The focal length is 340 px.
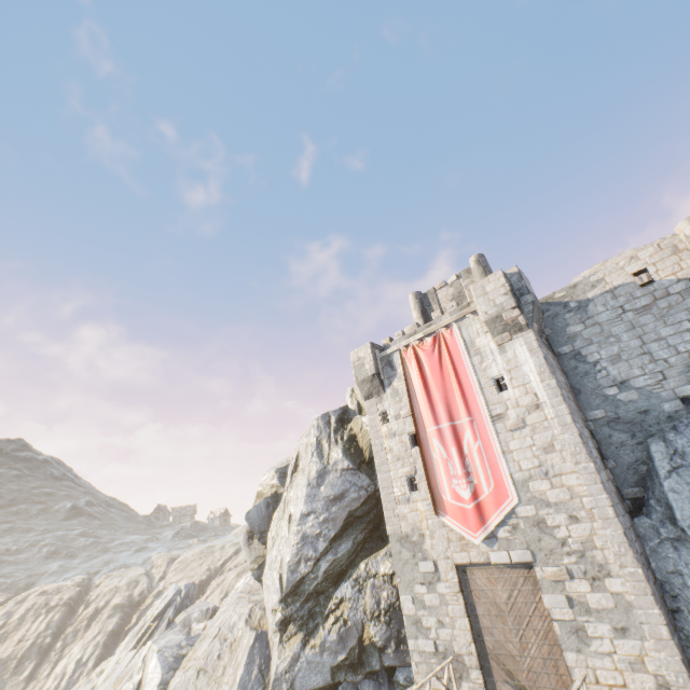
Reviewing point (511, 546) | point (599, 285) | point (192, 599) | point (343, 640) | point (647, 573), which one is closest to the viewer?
point (647, 573)

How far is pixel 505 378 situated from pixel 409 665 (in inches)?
537

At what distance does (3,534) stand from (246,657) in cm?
8031

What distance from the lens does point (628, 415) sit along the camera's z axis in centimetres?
1349

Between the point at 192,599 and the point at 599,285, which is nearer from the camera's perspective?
the point at 599,285

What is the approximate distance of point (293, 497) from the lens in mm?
21766

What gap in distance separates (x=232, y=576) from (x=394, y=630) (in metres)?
36.4

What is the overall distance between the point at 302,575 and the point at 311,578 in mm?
491

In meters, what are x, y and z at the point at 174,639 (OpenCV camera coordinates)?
(-13.00, 22.44, 26.25)

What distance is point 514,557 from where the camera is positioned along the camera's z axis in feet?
40.3

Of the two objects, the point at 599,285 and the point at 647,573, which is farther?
the point at 599,285

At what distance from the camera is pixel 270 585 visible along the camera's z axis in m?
21.1

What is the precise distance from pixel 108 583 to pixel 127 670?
2643cm

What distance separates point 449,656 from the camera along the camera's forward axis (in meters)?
13.0

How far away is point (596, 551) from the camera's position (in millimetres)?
10891

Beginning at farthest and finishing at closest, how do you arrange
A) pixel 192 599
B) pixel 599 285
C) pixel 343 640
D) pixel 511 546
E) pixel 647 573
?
pixel 192 599, pixel 343 640, pixel 599 285, pixel 511 546, pixel 647 573

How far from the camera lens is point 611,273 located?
15031 mm

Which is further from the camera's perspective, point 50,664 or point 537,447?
point 50,664

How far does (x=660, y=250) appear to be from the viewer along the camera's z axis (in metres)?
14.1

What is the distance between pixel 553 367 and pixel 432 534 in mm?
8543

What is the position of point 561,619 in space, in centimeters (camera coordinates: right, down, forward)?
(694, 881, 1108)

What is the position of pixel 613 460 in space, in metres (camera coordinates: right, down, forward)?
(10.48, 4.52, 13.45)

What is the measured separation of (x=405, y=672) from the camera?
15.7m
